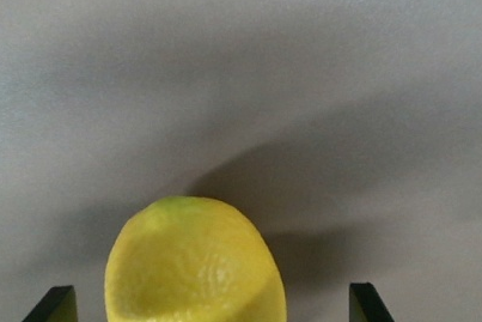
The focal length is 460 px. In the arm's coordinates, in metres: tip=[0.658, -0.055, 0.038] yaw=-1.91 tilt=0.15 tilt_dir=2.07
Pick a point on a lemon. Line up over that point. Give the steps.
Lemon: at (195, 301)
Spot straight below the gripper: (213, 290)
Error right in the picture ≈ -0.004 m
Error up in the picture ≈ 0.004 m
Picture right, in the arm's axes = (cos(yaw), sin(yaw)) = (cos(-1.91), sin(-1.91)) = (-0.333, -0.943)
Picture up, in the arm's axes = (-sin(yaw), cos(yaw)) = (0.943, -0.333)
Move = error right * picture right + error up * picture up = -0.004 * (-0.333, -0.943) + 0.004 * (0.943, -0.333) = (0.005, 0.002) m
Target = tip + move = (0.658, -0.055) + (0.005, 0.002) = (0.663, -0.053) m
Distance to move = sqrt(0.005^2 + 0.002^2) = 0.005 m
Lined up to begin with (within 0.02 m)? 0.005 < 0.02, so yes
